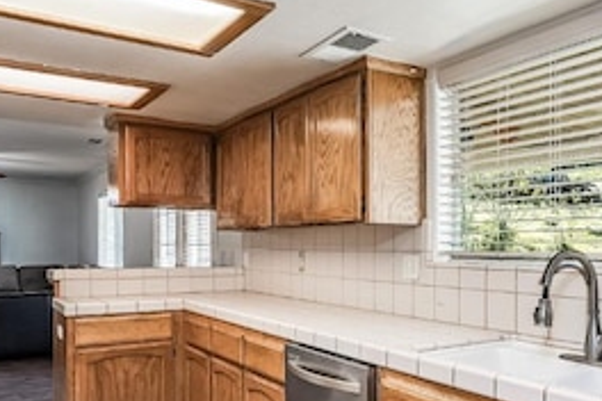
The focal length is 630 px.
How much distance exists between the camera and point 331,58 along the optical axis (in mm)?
2810

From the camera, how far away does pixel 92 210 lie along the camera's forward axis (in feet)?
33.9

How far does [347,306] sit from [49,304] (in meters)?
4.56

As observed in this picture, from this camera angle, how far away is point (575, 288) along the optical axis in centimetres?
199

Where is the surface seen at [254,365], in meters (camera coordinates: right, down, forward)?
(-0.20, 0.75, 2.80)

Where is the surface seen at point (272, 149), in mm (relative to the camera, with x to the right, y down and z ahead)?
(-133, -272, 3651)

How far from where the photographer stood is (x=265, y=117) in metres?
3.75

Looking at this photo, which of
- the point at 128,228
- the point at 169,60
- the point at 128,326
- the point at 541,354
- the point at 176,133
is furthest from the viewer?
the point at 128,228

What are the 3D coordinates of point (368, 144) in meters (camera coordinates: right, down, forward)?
(0.31, -0.23, 2.75)

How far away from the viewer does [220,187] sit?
14.6ft

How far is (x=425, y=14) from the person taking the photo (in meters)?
2.26

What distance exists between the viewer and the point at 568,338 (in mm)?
1985

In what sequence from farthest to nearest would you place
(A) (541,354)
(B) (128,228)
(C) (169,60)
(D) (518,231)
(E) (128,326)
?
1. (B) (128,228)
2. (E) (128,326)
3. (C) (169,60)
4. (D) (518,231)
5. (A) (541,354)

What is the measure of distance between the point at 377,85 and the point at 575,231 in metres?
1.12

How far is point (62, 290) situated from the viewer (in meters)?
3.85

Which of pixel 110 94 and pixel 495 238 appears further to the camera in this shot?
pixel 110 94

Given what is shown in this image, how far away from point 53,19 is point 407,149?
144cm

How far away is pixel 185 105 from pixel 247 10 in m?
1.68

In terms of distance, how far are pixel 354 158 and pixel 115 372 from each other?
1.88 metres

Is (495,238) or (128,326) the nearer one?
(495,238)

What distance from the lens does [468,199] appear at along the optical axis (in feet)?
8.69

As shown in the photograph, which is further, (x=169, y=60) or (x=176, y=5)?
(x=169, y=60)

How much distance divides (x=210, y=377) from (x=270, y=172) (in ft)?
3.86
